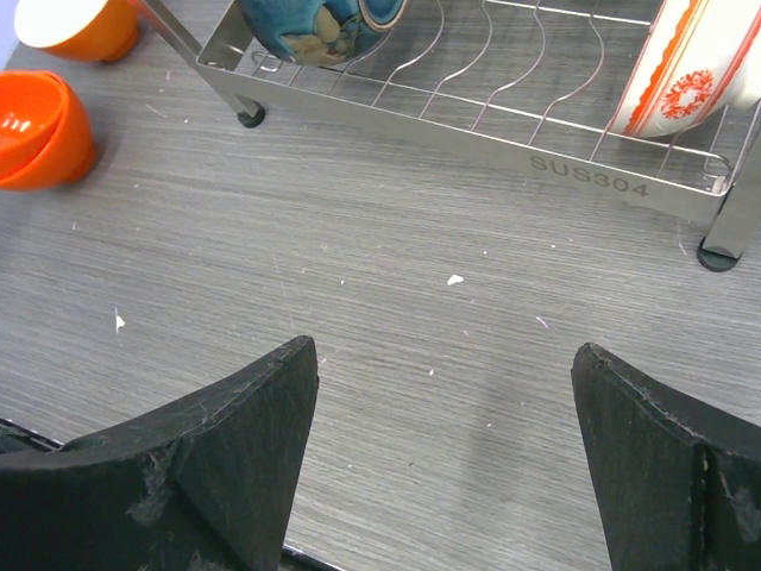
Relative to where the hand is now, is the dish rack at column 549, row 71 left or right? right
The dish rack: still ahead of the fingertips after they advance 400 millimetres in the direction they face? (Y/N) N
